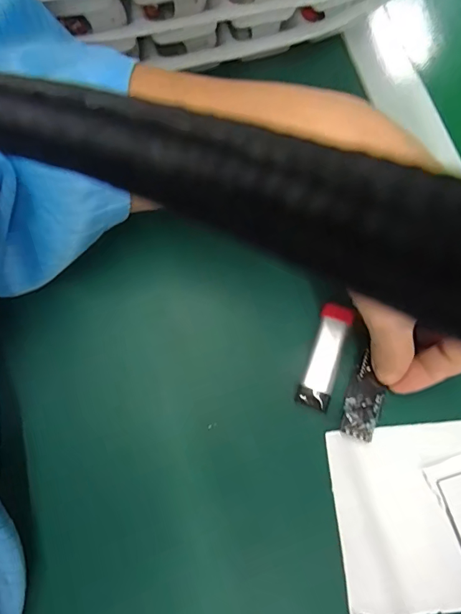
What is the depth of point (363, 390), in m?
0.214
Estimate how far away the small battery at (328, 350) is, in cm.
22.0
